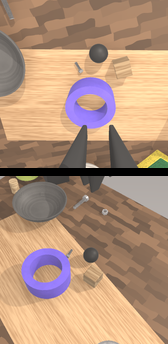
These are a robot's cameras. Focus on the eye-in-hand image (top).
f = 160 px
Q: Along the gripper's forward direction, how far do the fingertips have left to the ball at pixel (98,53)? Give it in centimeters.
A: 20.4 cm.
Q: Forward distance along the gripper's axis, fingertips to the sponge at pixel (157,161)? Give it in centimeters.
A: 20.1 cm.
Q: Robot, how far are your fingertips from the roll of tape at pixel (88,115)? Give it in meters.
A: 0.266 m.
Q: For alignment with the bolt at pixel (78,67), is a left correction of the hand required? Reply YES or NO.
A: YES.
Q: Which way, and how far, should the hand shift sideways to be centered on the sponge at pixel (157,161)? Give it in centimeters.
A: Right by 16.8 cm.
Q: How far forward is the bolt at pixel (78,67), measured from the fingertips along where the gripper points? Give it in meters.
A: 0.235 m.
